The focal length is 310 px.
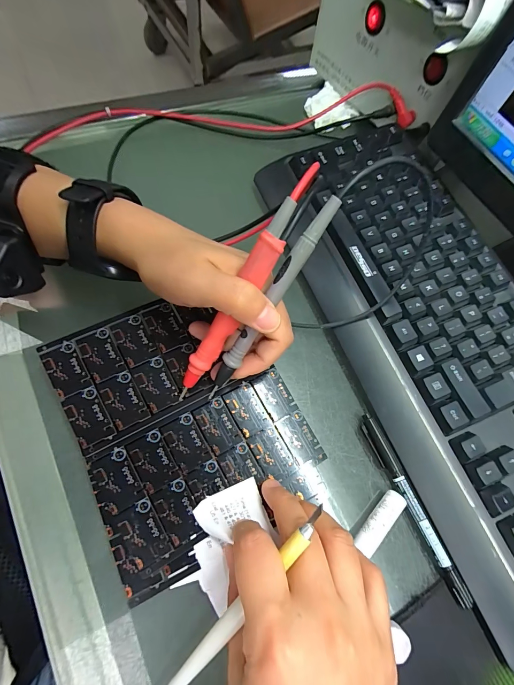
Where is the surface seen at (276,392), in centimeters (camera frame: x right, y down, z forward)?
(1.7, 4.1, 23.3)

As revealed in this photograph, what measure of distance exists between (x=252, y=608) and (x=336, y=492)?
0.361 feet

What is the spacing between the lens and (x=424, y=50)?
300mm

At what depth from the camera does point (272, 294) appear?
0.597ft

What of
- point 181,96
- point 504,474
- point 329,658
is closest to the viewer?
point 329,658

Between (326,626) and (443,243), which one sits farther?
(443,243)

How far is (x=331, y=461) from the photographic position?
0.727ft

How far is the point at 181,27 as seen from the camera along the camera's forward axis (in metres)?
1.260

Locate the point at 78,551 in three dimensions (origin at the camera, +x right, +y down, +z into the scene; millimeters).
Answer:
(-115, 138, 193)

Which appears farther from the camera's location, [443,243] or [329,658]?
[443,243]

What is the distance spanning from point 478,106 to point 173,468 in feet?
1.178

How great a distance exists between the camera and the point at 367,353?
0.810 feet

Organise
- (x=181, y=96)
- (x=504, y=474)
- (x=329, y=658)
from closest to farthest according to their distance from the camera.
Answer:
1. (x=329, y=658)
2. (x=504, y=474)
3. (x=181, y=96)

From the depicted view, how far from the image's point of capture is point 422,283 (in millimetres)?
255

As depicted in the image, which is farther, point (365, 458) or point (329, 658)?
point (365, 458)

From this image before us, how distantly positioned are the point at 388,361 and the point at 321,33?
37.7cm

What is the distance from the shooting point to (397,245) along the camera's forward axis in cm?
27.0

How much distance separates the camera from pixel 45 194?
0.209 meters

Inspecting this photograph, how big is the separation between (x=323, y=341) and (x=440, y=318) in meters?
0.095

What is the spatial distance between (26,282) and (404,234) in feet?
0.951

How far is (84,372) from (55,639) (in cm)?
16.3

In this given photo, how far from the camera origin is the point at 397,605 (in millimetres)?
182

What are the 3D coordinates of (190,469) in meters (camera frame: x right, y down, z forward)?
(-0.045, 0.089, 0.205)
